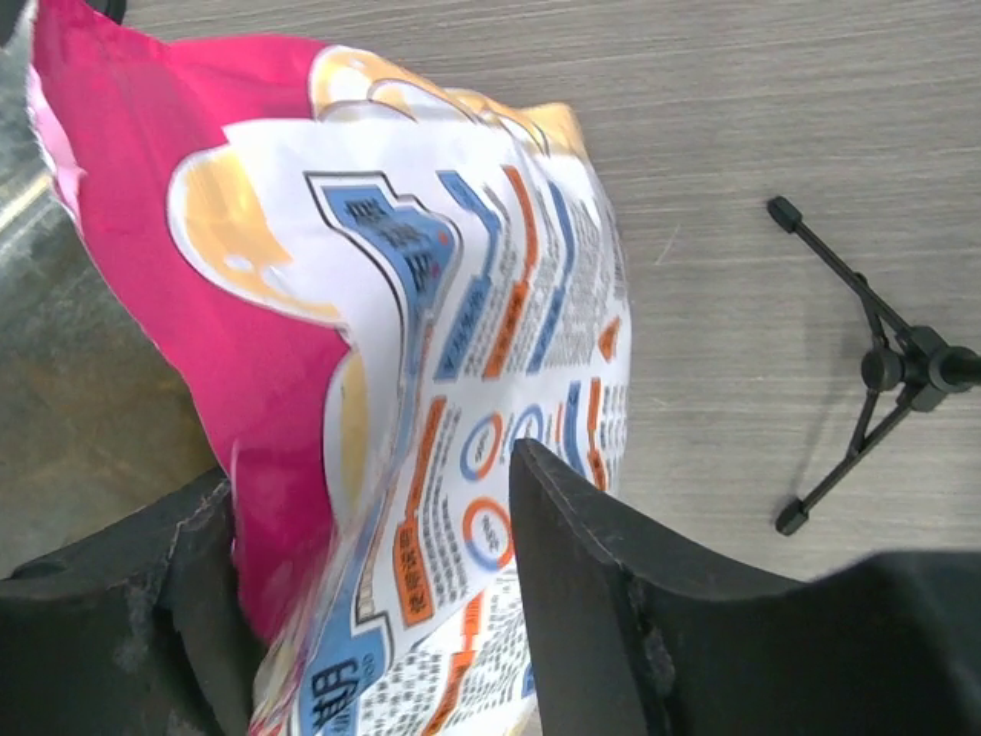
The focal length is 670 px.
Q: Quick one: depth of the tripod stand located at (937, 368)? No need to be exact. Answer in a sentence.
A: The tripod stand lies at roughly 0.32 metres from the camera.
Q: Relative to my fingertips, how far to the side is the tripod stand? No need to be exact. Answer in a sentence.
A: The left-right offset of the tripod stand with respect to the end effector is 0.25 metres to the right.
